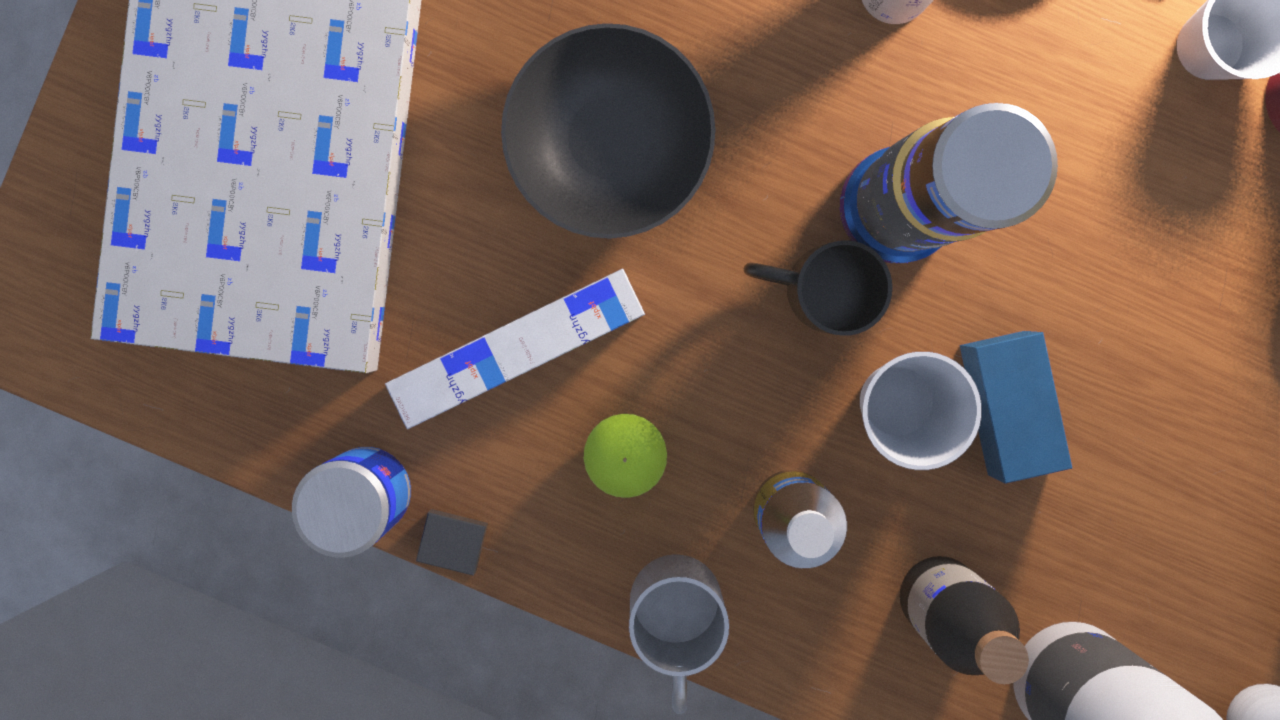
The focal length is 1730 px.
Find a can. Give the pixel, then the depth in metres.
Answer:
(351, 501), 1.170 metres

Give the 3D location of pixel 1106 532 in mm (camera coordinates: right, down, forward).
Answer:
(350, 129, 1294)

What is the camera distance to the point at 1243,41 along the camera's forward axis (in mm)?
1275

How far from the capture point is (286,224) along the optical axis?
1.230m

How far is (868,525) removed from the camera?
4.243ft

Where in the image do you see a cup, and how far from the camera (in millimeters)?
[921, 410], 1286 millimeters

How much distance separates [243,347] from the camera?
123.4cm

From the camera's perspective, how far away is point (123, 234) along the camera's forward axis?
1.231 meters

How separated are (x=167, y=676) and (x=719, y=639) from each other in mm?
874

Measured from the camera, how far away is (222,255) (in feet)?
4.039

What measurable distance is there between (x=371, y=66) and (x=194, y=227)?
171 millimetres

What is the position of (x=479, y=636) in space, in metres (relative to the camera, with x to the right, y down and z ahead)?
(-0.208, 0.359, 2.240)

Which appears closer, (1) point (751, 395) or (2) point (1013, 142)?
(2) point (1013, 142)

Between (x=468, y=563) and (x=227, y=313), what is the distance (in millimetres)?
252

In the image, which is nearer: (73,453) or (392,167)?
(392,167)

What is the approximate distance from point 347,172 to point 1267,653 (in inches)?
30.29

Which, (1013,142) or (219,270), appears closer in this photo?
(1013,142)

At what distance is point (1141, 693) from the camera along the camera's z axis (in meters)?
1.070

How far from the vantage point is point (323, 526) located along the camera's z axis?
1.171m
